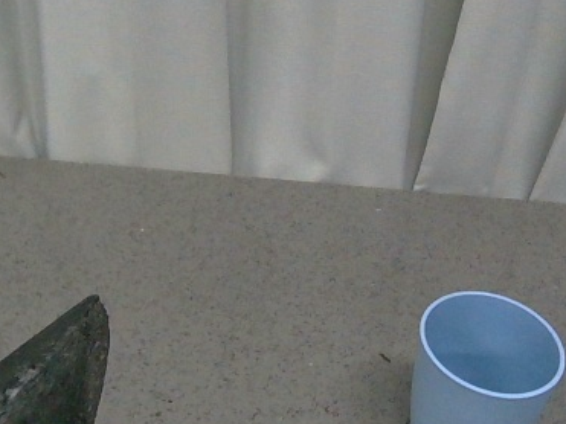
The distance from the gripper fingertips to the cup is what?
31.7 cm

